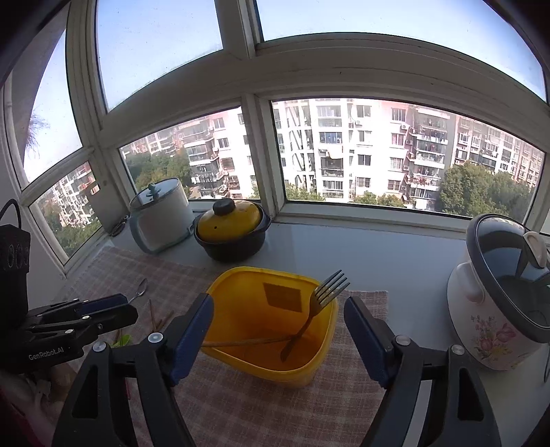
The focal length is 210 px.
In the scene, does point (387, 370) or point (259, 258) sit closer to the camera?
point (387, 370)

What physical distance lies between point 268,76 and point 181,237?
18.36 inches

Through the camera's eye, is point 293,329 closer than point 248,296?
No

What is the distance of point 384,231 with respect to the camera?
1.571 ft

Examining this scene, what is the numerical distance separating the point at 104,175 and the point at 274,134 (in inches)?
29.38

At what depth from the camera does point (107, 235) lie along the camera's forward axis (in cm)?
69.8

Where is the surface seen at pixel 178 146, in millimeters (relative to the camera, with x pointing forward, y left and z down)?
(579, 313, -296)

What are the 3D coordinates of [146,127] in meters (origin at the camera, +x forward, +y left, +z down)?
(0.496, 0.401, -0.346)

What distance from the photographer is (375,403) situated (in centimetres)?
20.0

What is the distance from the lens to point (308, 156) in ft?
1.606

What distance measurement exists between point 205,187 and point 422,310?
0.681 m

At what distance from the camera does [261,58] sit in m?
0.303

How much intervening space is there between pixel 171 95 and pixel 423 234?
0.737 meters

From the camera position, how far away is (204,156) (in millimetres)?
577

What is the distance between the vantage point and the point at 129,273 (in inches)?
19.18

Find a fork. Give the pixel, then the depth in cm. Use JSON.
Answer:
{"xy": [316, 309], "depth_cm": 21.1}

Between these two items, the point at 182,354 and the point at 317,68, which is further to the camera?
the point at 317,68

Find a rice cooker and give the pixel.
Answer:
[502, 296]

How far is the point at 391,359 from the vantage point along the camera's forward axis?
66 mm
